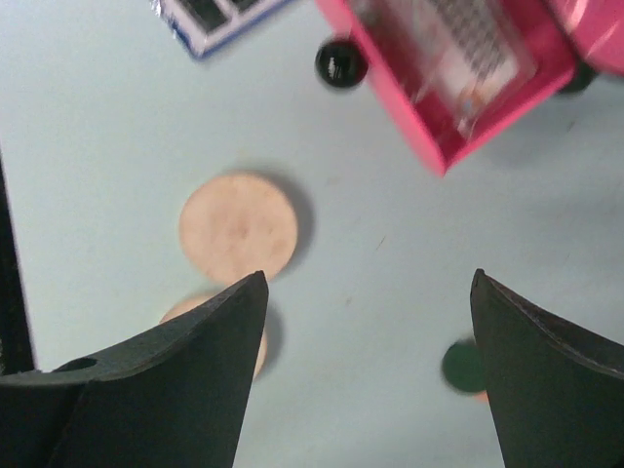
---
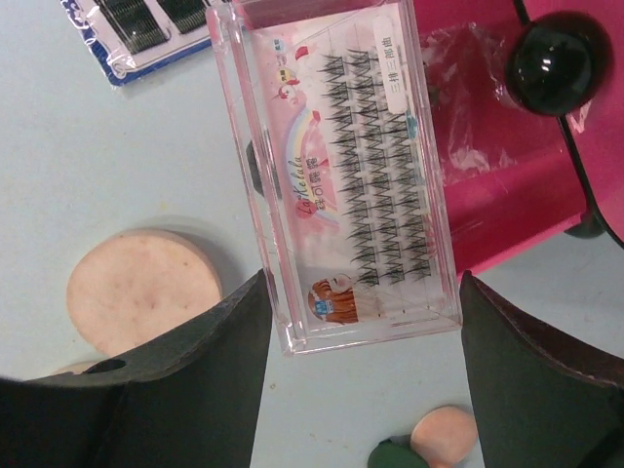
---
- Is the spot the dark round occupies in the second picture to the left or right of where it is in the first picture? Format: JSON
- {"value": "right"}
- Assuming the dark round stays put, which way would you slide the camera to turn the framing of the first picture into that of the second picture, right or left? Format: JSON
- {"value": "left"}
